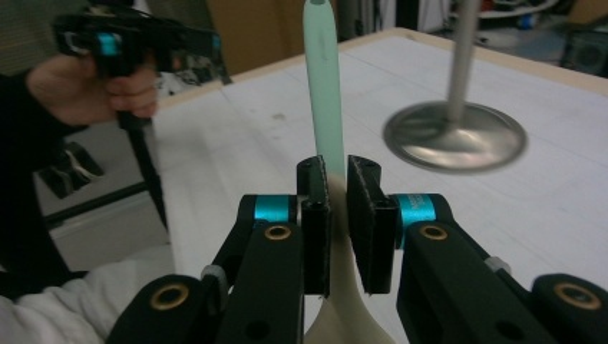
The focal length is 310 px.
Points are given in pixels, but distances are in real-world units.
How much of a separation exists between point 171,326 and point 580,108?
1.525ft

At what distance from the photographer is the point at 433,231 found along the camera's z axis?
0.230 ft

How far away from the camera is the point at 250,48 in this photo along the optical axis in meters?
1.905

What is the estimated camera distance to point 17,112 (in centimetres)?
31.3

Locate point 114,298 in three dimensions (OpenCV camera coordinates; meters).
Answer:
(-0.209, 0.141, 0.341)

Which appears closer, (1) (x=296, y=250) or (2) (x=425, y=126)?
(1) (x=296, y=250)

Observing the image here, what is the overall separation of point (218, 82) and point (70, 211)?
1249mm

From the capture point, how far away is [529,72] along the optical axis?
17.35 inches

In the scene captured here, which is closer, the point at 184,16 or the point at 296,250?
the point at 296,250

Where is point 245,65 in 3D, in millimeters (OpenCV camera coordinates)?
(-364, -670, 1961)

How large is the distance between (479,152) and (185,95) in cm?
48.5

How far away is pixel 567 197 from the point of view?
25.8 cm

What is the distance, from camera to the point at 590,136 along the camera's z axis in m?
0.312

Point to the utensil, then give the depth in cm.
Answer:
(323, 79), 12.9 cm

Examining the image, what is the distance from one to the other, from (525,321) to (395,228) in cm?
3.2

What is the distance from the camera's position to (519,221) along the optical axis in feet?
0.805

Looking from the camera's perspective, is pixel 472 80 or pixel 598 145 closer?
pixel 598 145

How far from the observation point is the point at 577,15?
210.4 centimetres
